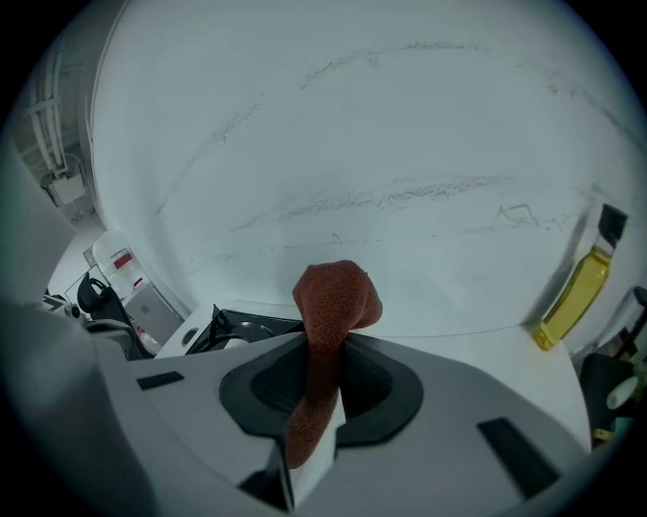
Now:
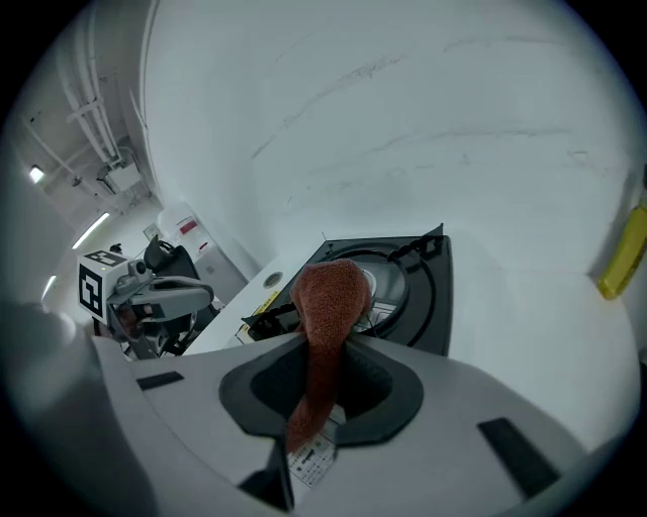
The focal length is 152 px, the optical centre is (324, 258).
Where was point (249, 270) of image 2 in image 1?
[183, 311]
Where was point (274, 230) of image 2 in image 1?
[190, 283]
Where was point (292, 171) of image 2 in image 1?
[187, 234]
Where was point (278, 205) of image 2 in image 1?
[186, 262]
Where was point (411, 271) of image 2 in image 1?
hidden
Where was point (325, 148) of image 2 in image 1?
[204, 219]
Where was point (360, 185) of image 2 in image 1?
[240, 259]
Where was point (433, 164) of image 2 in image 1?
[300, 244]
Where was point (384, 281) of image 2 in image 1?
hidden
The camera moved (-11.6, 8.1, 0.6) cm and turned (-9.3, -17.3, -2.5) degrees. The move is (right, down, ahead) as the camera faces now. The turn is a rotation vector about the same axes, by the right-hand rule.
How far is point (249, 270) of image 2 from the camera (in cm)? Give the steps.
In image 1: (183, 311)
Lens distortion: too large to triangulate
Depth ≈ 102.0 cm
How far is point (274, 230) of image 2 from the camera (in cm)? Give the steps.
In image 1: (190, 283)
Lens distortion: too large to triangulate
Depth ≈ 47.5 cm
